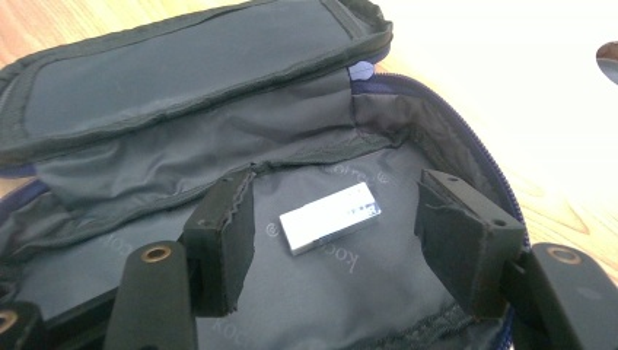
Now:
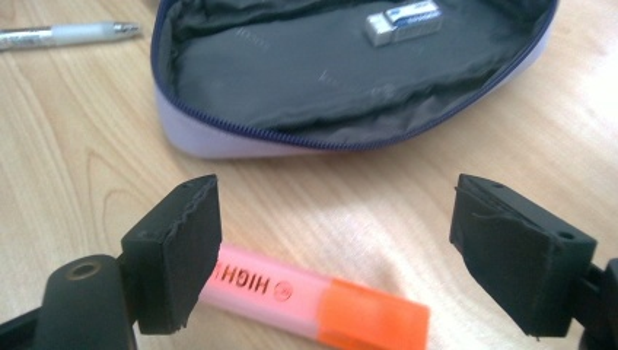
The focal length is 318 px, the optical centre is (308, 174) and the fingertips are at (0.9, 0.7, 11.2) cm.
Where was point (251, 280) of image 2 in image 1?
out of view
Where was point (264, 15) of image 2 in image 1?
[143, 211]
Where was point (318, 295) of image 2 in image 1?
out of view
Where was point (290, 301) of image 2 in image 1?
out of view
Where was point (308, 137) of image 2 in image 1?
out of view
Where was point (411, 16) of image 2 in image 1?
[340, 214]
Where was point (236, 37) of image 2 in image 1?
[104, 248]
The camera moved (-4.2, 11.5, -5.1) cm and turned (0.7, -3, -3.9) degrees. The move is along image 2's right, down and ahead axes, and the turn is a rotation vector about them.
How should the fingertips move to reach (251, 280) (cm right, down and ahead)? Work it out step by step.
Match in image 1: out of view, so can't triangulate
Estimated depth ≈ 12.5 cm
Right of the camera = (x - centre x) * depth / focal length = (251 - 308) * 12.5 / 318 = -2.2 cm
Down from the camera = (y - centre y) * depth / focal length = (280 - 174) * 12.5 / 318 = 4.2 cm
From the fingertips = (right, down, depth) - fingertips = (-2.2, 4.2, 12.5) - (0.9, 0.7, 11.2) = (-3.1, 3.5, 1.3) cm
Between the fingers? no
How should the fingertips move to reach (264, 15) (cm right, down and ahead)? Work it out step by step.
Match in image 1: (143, 211)
Lens distortion: small
With the camera's turn undone = (143, 211) rotated by (-0.7, 3, 3.9) degrees = (161, 203)
Disparity in y = 203 - 15 = 188 px
Pixels from centre = 203 - 174 = 29 px
Depth = (focal length * move down - pixels from centre * move ahead) / disparity = (318 * 11.5 - 29 * (-5.1)) / 188 = (3657 - (-147.9)) / 188 = 3804.9 / 188 = 20.2 cm
Right of the camera = (x - centre x) * depth / focal length = (264 - 308) * 20.2 / 318 = -2.8 cm
Down from the camera = (y - centre y) * depth / focal length = (15 - 174) * 20.2 / 318 = -10.1 cm
From the fingertips = (right, down, depth) - fingertips = (-2.8, -10.1, 20.2) - (0.9, 0.7, 11.2) = (-3.7, -10.8, 9.0) cm
Between the fingers? no
